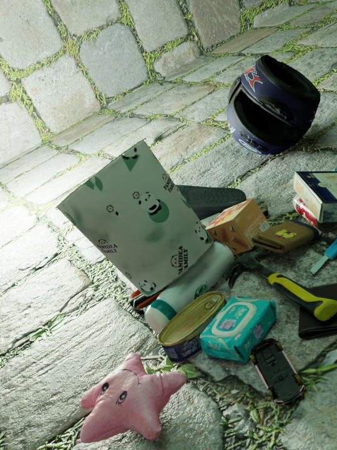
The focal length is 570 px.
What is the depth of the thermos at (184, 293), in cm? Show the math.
Edge pixels: (148, 326), (229, 248)
Actual size across the view ≈ 22.3 cm
Size in the image = √((229 − 148)² + (326 − 248)²) = 112 px
Depth = focal length × actual size / size in the image = 570 × 22.3 / 112 = 113.5 cm
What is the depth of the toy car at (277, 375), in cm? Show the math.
Edge pixels: (260, 342), (294, 401)
Actual size across the view ≈ 10.5 cm
Size in the image = √((294 − 260)² + (401 − 342)²) = 68 px
Depth = focal length × actual size / size in the image = 570 × 10.5 / 68 = 88.0 cm
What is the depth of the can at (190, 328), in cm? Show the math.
Edge pixels: (165, 353), (224, 297)
Actual size across the view ≈ 14.8 cm
Size in the image = √((224 − 165)² + (353 − 297)²) = 81 px
Depth = focal length × actual size / size in the image = 570 × 14.8 / 81 = 104.1 cm
